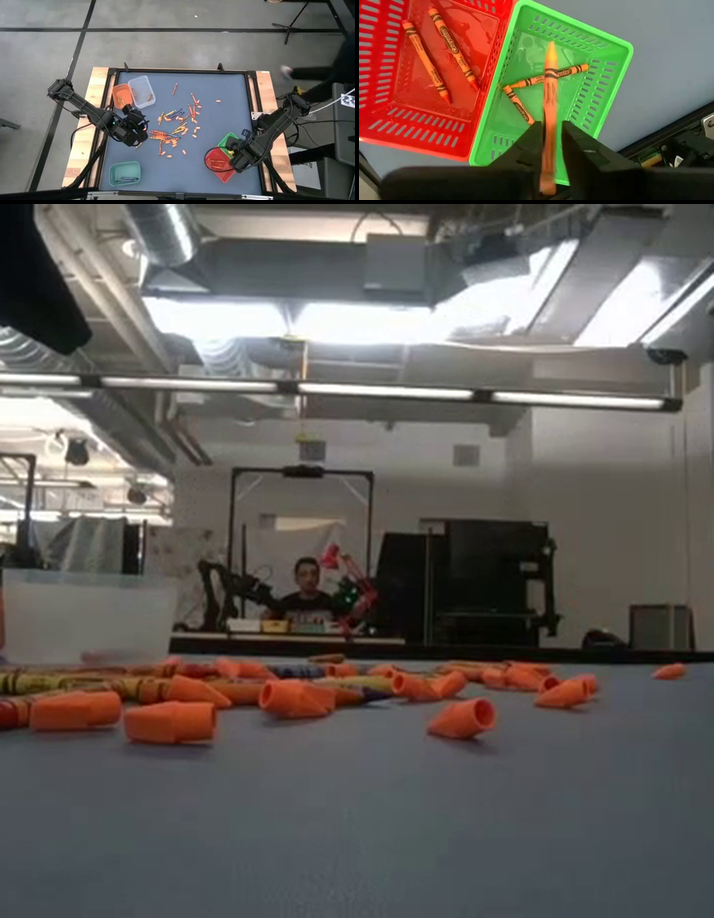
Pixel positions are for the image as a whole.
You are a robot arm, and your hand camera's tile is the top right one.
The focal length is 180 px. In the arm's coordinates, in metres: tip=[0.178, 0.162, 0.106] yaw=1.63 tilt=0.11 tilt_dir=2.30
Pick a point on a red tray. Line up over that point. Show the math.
Red tray: pixel (392, 117)
Where the gripper would land: (536, 88)
Offset right in the picture ≈ -0.148 m
Offset up in the picture ≈ -0.020 m
Picture right, in the arm's axes = (cos(yaw), sin(yaw)) = (cos(1.63), sin(1.63)) = (-0.059, 0.998)
Picture up, in the arm's axes = (-sin(yaw), cos(yaw)) = (-0.998, -0.059)
Move = offset right × picture right + offset up × picture up = -0.148 × (-0.059, 0.998) + (-0.020) × (-0.998, -0.059) = (0.029, -0.147) m
Goal = tip + move = (0.178, 0.162) + (0.029, -0.147) = (0.207, 0.015) m
Length of the move = √(0.029² + (-0.147)²) = 0.150 m
Already lined up (within 0.02 m)? 0.150 ≥ 0.02, so no
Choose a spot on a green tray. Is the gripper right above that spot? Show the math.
Green tray: pixel (597, 89)
Where the gripper would land: (536, 88)
Offset right in the picture ≈ 0.063 m
Offset up in the picture ≈ 0.004 m
Picture right, in the arm's axes = (cos(yaw), sin(yaw)) = (cos(1.63), sin(1.63)) = (-0.059, 0.998)
Picture up, in the arm's axes = (-sin(yaw), cos(yaw)) = (-0.998, -0.059)
Move = offset right × picture right + offset up × picture up = 0.063 × (-0.059, 0.998) + 0.004 × (-0.998, -0.059) = (-0.008, 0.063) m
Goal = tip + move = (0.178, 0.162) + (-0.008, 0.063) = (0.170, 0.225) m
Length of the move = √((-0.008)² + 0.063²) = 0.064 m
Lined up (within 0.02 m)? 0.064 ≥ 0.02, so no
